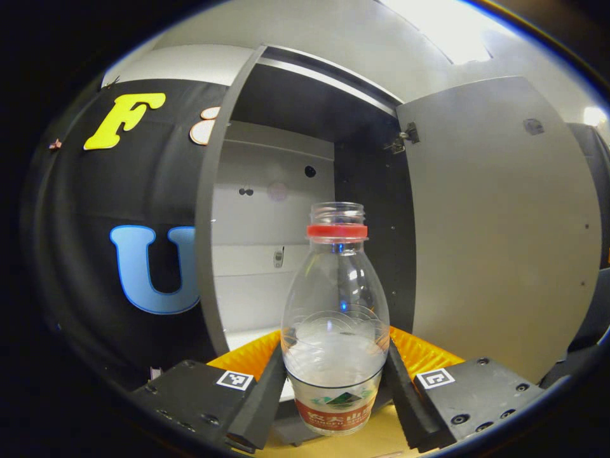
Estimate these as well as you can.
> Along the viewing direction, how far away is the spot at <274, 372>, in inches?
3.4 in.
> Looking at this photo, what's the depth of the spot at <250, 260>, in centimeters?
46.5 cm.
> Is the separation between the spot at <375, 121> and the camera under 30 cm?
No.
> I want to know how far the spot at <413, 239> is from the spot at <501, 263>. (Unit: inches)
7.3 in.
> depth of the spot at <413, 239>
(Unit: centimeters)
36.2 cm.
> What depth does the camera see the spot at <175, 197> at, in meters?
0.539 m.
